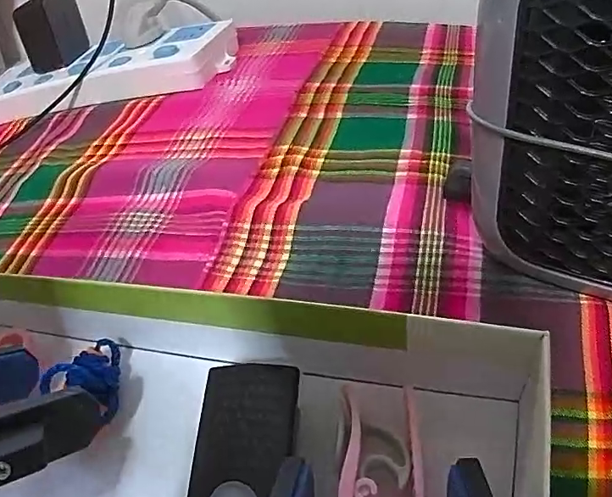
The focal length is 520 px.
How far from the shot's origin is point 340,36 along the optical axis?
15.03 inches

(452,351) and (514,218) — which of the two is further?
(514,218)

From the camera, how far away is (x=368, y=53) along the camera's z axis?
351mm

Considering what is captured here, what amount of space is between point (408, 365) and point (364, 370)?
1.4 cm

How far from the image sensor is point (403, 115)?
0.913ft

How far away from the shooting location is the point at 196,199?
0.245m

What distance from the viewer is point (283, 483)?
101 mm

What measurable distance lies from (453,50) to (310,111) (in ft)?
0.413

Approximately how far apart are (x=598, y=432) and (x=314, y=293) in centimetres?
11.0

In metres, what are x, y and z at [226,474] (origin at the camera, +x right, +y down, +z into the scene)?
(-0.021, 0.056, 0.121)

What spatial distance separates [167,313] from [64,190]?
163 millimetres

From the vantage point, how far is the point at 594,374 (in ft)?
0.481

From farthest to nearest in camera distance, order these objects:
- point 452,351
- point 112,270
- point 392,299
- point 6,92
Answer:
1. point 6,92
2. point 112,270
3. point 392,299
4. point 452,351

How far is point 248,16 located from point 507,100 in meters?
0.411

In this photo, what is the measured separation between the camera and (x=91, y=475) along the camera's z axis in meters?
0.150

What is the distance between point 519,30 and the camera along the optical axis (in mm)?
123

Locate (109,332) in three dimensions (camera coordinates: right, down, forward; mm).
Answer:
(-72, 28, 179)

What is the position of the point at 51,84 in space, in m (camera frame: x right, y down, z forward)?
(-0.202, -0.136, 0.365)

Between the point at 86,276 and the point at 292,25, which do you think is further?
the point at 292,25

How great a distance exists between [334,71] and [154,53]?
0.128m

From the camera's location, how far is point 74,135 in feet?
1.097

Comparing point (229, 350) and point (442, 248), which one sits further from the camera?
point (442, 248)

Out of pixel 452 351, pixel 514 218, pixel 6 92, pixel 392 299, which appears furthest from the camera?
pixel 6 92
